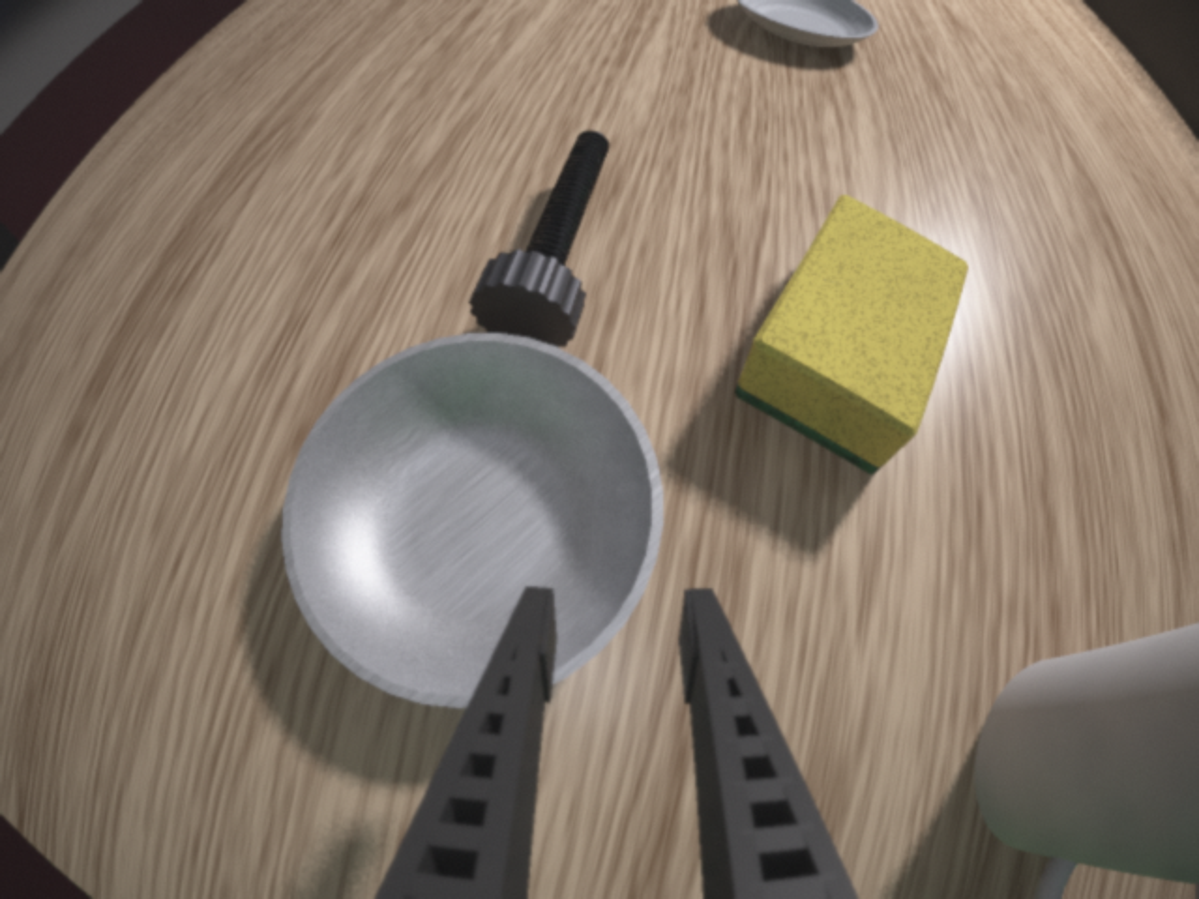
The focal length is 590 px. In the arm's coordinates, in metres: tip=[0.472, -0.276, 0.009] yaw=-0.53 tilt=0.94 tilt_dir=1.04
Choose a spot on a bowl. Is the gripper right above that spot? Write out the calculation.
Bowl: pixel (469, 512)
Where the gripper would land if lowered straight down: (615, 633)
Gap right in the picture ≈ -0.047 m
Gap up in the picture ≈ 0.039 m
Picture right, in the arm's axes = (cos(yaw), sin(yaw)) = (cos(-0.53), sin(-0.53)) = (0.863, -0.506)
Picture up, in the arm's axes = (-sin(yaw), cos(yaw)) = (0.506, 0.863)
Move = gap right × picture right + gap up × picture up = -0.047 × (0.863, -0.506) + 0.039 × (0.506, 0.863) = (-0.021, 0.057) m
New position = tip + move = (0.472, -0.276) + (-0.021, 0.057) = (0.451, -0.219) m
Length of the move = √((-0.021)² + 0.057²) = 0.061 m
Lined up (within 0.02 m)? 0.061 ≥ 0.02, so no
